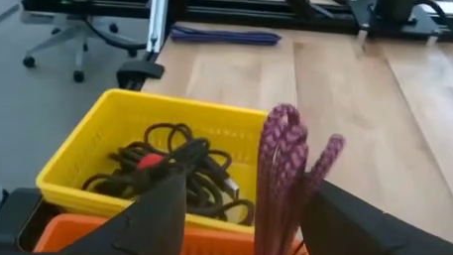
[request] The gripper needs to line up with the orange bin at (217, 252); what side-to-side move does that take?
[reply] 0.008 metres to the left, more or less.
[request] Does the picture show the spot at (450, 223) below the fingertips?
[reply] Yes.
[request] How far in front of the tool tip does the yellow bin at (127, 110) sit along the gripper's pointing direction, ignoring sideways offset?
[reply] Looks like 0.181 metres.
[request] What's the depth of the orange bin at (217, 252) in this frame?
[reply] 0.193 metres or so.
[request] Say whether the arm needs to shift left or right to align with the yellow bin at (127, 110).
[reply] Looks like left.
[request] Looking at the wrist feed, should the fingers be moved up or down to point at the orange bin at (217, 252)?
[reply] Down from the camera's view.
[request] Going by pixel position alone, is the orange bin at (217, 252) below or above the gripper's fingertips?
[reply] The orange bin at (217, 252) appears below the gripper's fingertips in the photo.
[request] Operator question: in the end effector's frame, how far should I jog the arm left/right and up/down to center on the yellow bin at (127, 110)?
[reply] It's 0.088 metres to the left and 0.028 metres down in the gripper's frame.
